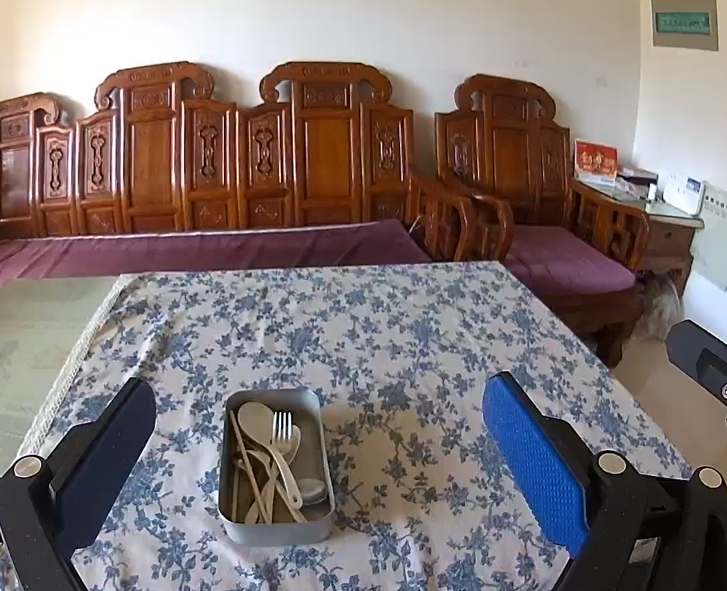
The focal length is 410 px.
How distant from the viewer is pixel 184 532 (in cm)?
38.0

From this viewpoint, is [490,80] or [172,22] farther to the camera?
[490,80]

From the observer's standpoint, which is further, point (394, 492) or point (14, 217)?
point (14, 217)

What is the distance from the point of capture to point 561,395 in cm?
63.1

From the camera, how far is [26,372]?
54.8cm

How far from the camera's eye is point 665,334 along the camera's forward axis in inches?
65.08

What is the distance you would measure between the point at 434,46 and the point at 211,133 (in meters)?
1.005

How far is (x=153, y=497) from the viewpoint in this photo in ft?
1.351

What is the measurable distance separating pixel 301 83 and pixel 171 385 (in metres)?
1.297

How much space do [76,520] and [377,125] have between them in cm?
165.7

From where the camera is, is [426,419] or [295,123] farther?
[295,123]

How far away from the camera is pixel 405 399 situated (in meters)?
0.621

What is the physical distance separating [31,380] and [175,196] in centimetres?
109.7

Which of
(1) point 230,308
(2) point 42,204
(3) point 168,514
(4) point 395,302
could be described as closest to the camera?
(3) point 168,514

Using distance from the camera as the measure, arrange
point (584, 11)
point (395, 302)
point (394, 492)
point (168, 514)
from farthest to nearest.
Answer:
point (584, 11) → point (395, 302) → point (394, 492) → point (168, 514)

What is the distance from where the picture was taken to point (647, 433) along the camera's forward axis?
1.756ft

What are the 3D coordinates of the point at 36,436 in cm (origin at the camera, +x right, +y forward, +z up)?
(-47.6, 43.8, -22.5)

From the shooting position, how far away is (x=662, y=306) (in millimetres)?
1617

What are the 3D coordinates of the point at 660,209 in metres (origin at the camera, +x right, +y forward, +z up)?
(1.408, 1.513, 0.360)

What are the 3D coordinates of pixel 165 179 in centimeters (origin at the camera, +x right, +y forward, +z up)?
(-78.3, 144.0, 45.7)

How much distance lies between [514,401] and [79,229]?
1.820 meters

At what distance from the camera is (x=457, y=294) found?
3.056 ft

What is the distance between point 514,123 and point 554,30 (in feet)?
1.864
